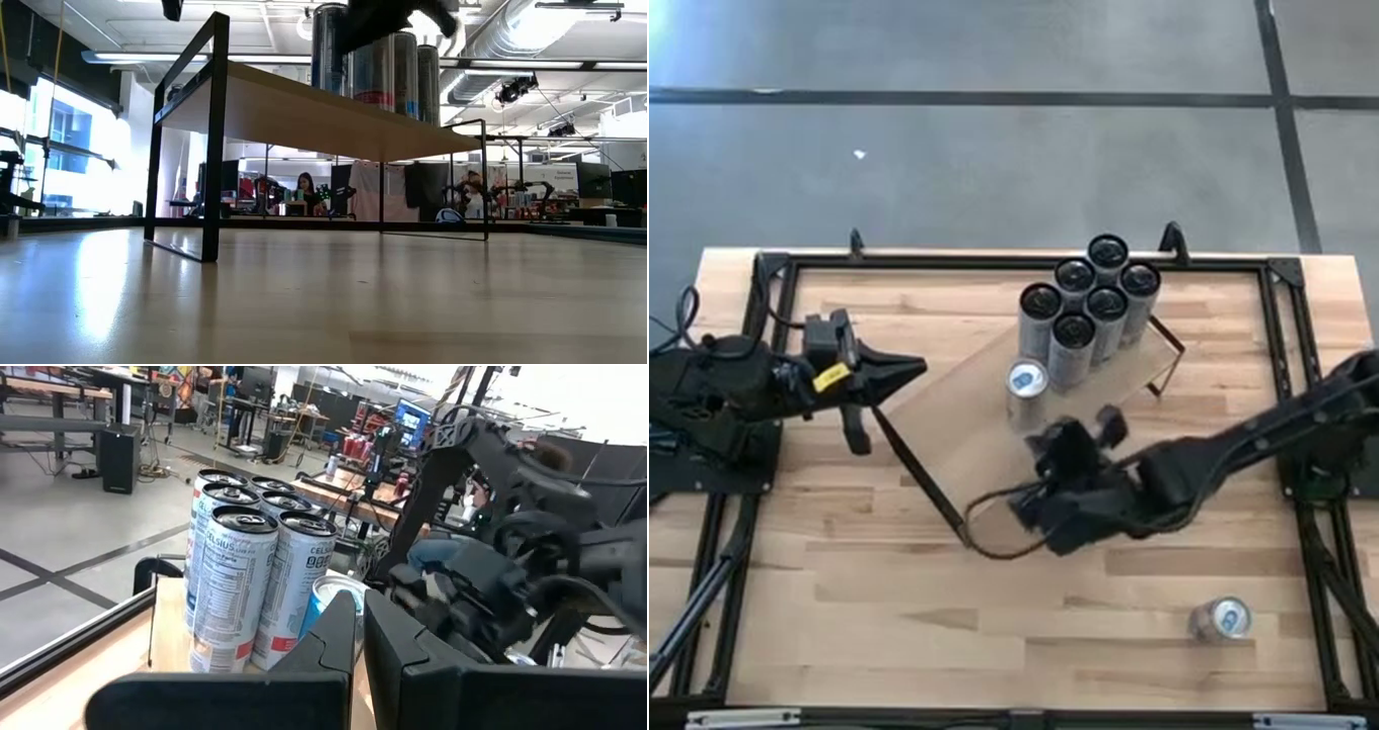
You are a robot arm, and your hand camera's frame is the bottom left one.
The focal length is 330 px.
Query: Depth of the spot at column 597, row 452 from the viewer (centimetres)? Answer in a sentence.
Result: The z-distance from the camera to the spot at column 597, row 452 is 363.7 cm.
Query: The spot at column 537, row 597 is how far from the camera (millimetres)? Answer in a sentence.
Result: The spot at column 537, row 597 lies at roughly 276 mm from the camera.
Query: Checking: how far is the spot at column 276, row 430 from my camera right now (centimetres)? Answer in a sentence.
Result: In camera coordinates, the spot at column 276, row 430 has a depth of 532.7 cm.
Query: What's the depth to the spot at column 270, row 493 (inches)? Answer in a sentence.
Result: The camera is separated from the spot at column 270, row 493 by 13.8 in.
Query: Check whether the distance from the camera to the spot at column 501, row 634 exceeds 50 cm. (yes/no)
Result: No
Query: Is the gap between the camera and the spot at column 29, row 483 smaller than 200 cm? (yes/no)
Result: No
